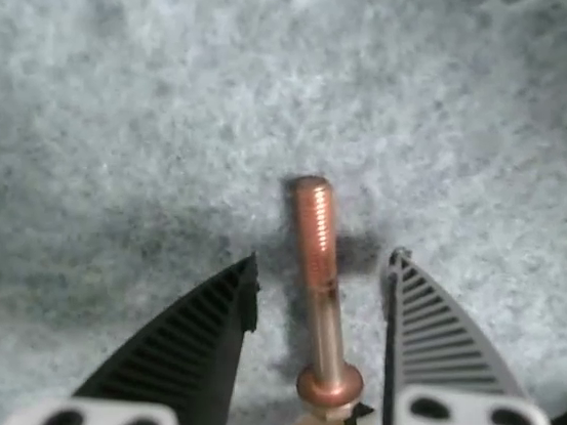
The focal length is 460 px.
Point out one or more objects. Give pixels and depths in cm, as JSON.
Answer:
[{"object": "bolt", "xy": [318, 231], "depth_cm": 11.9}]

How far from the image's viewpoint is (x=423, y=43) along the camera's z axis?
10.5 cm

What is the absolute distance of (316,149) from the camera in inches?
4.61

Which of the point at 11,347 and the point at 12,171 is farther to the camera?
the point at 11,347

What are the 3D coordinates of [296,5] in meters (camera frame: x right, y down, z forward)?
(0.003, -0.046, 0.102)

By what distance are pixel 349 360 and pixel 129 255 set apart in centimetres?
7.6

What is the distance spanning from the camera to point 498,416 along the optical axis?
0.072 m

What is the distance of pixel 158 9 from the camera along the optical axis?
0.340 ft

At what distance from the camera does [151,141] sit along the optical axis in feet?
0.388

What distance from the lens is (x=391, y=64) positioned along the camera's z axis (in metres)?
0.107

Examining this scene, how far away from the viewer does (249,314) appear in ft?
0.388

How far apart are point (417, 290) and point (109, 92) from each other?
0.087m

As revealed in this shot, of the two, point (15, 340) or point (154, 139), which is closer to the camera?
point (154, 139)

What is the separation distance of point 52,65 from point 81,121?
1.4cm

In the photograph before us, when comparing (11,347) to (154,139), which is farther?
(11,347)

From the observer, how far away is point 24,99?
115 mm

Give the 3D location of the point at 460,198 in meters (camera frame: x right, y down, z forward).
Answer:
(0.047, -0.004, 0.122)
